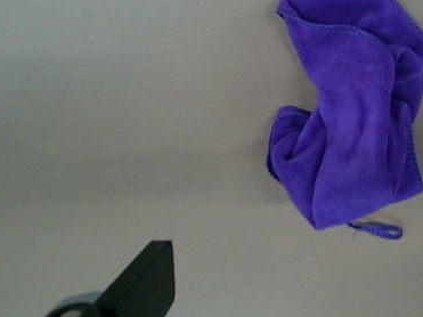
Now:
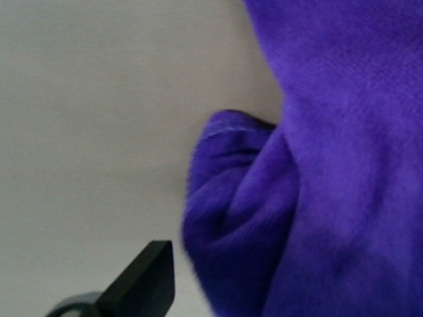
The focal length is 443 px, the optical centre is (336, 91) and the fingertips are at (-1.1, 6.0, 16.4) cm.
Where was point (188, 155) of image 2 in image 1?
[269, 129]
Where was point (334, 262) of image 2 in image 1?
[345, 156]
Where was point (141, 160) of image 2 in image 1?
[243, 135]
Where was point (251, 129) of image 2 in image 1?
[300, 113]
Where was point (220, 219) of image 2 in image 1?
[290, 153]
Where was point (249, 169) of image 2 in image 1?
[301, 131]
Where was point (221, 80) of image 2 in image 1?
[284, 91]
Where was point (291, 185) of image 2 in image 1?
[323, 135]
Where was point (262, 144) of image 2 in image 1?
[307, 119]
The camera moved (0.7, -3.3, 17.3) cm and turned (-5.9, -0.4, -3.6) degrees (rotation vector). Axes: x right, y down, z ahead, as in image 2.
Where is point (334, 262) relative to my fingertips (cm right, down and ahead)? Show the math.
Same point in image 1: (345, 156)
Lens distortion: small
Without the rotation = (345, 156) rotated by (5.9, 0.4, 3.6) degrees = (345, 110)
Shift in y = 110 - 262 = -152 px
Pixels from centre = 110 - 91 = 19 px
Depth = (focal length * move down - pixels from centre * move ahead) / shift = (443 * (-3.3) - 19 * 17.3) / (-152) = (-1461.9 - 328.7) / (-152) = -1790.6 / (-152) = 11.8 cm
Right of the camera = (x - centre x) * depth / focal length = (334 - 336) * 11.8 / 443 = -0.1 cm
Down from the camera = (y - centre y) * depth / focal length = (262 - 91) * 11.8 / 443 = 4.6 cm
From the fingertips = (right, down, depth) - fingertips = (-0.1, 4.6, 11.8) - (-1.1, 6.0, 16.4) = (1.0, -1.4, -4.6) cm
Is that point where the fingertips would close? no
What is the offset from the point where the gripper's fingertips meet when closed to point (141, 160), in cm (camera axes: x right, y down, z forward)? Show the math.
Same point in image 1: (243, 135)
Lens distortion: small
Without the rotation = (243, 135) rotated by (5.9, 0.4, 3.6) degrees = (245, 83)
Shift in x = 245 - 141 = 104 px
Pixels from centre = 245 - 336 = -91 px
Depth = (focal length * move right - pixels from centre * move ahead) / shift = (443 * 0.7 - (-91) * 17.3) / 104 = (310.1 - (-1574.3)) / 104 = 1884.4 / 104 = 18.1 cm
Right of the camera = (x - centre x) * depth / focal length = (141 - 336) * 18.1 / 443 = -8.0 cm
Down from the camera = (y - centre y) * depth / focal length = (160 - 91) * 18.1 / 443 = 2.8 cm
From the fingertips = (right, down, depth) - fingertips = (-8.0, 2.8, 18.1) - (-1.1, 6.0, 16.4) = (-6.9, -3.2, 1.7) cm
Is that point where the fingertips would close? no
